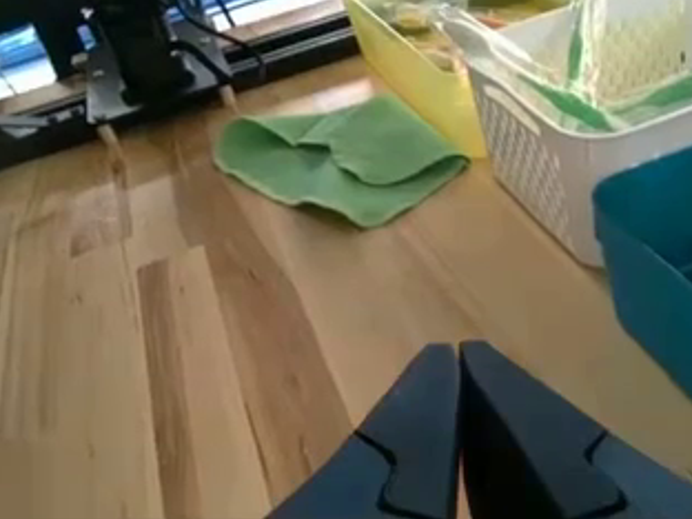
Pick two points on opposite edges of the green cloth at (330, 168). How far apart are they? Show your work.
Physical size ≈ 15.3 cm
Endpoints: (244, 182), (456, 149)
Apparent size = √((456 - 244)² + (182 - 149)²) = 215 px
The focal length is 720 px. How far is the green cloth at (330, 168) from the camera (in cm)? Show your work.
Distance from the camera = focal length × physical size / apparent size = 720 × 15.3 / 215 = 51.2 cm
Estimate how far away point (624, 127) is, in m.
0.390
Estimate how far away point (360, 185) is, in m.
0.475
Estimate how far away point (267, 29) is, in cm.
74.3
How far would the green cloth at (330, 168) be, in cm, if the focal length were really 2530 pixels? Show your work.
Distance from the camera = focal length × physical size / apparent size = 2530 × 15.3 / 215 = 180.0 cm
